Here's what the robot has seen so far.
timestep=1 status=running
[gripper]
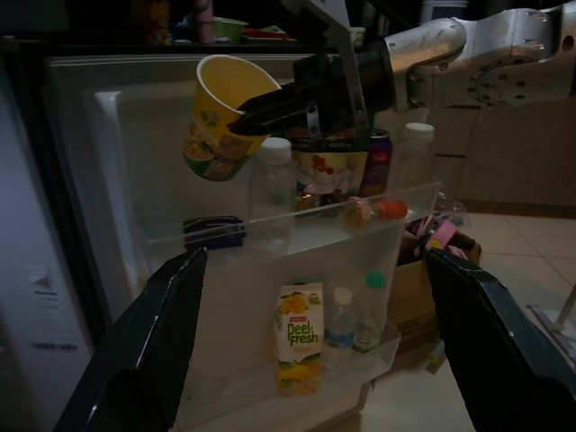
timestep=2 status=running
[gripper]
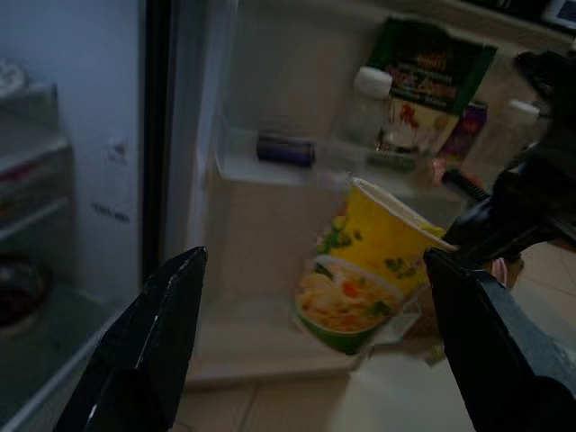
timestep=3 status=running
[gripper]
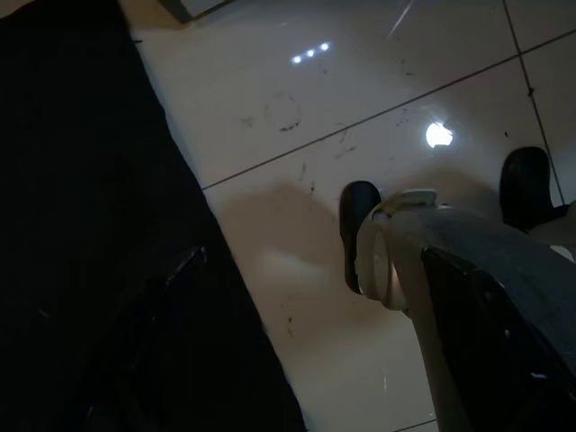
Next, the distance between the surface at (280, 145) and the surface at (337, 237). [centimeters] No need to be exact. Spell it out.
Eighteen centimetres.
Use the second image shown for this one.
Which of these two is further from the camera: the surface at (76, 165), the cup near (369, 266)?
The surface at (76, 165).
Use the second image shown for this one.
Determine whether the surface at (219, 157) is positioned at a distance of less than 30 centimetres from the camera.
No.
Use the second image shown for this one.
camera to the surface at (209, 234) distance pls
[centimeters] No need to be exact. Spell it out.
Fifty-three centimetres.
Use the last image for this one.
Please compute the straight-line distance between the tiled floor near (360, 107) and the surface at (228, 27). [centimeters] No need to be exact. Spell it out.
Twenty-four centimetres.
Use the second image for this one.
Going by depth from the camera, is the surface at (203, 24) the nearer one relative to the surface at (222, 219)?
Yes.
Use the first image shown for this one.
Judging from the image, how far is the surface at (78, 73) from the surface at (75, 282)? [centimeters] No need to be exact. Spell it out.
Twenty-five centimetres.
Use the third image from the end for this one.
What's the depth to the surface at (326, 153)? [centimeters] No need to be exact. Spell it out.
Forty-six centimetres.
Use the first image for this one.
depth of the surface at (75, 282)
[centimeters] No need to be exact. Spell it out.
Forty-five centimetres.
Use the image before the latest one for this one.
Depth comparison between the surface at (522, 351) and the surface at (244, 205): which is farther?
The surface at (244, 205).
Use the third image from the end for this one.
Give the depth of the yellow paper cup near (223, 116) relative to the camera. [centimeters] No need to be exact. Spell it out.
Thirty-one centimetres.
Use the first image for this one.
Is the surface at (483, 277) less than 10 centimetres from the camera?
Yes.
